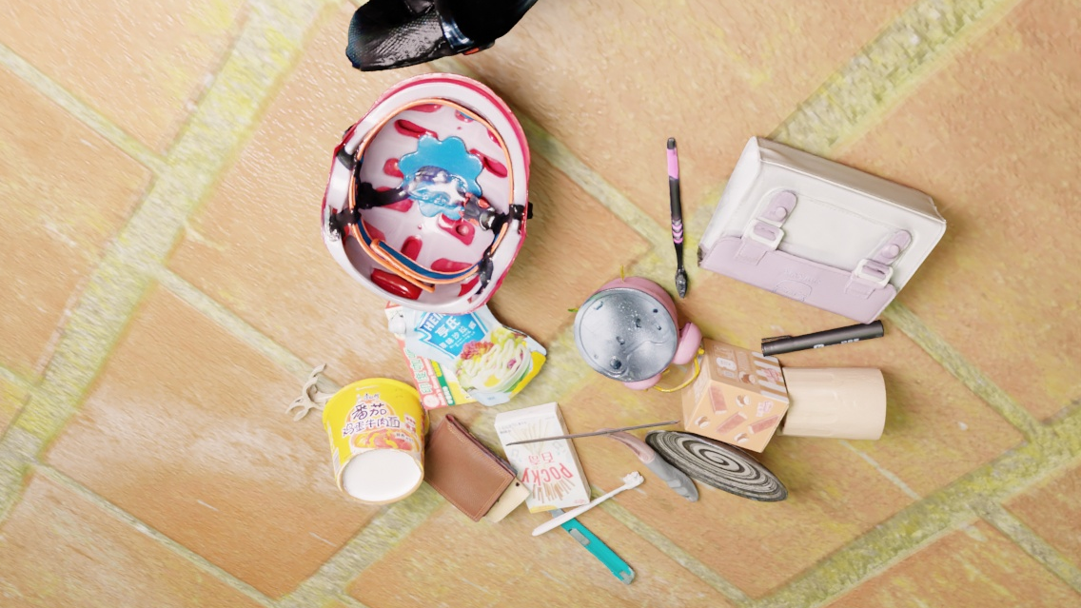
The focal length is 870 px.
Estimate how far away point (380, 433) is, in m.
1.054
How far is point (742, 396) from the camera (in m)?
0.976
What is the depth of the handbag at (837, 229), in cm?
90.0
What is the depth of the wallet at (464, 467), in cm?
115.1
